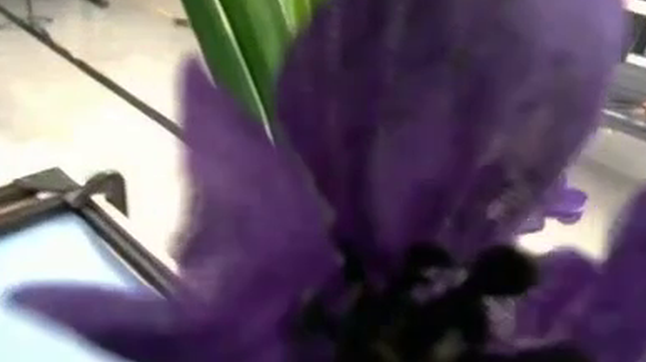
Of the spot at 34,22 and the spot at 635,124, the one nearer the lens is the spot at 635,124.
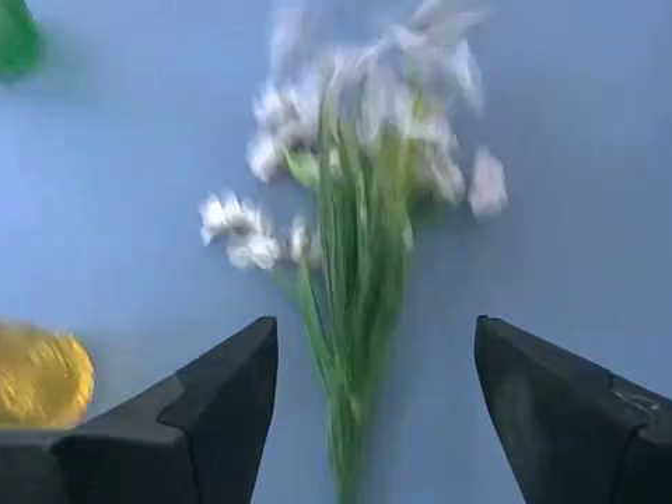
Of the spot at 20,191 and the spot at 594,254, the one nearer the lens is the spot at 594,254.
